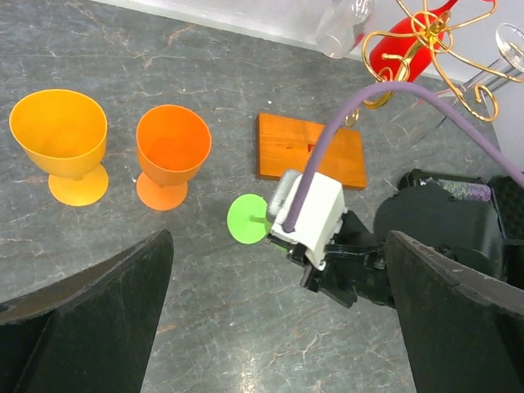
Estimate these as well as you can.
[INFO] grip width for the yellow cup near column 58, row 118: 3 inches
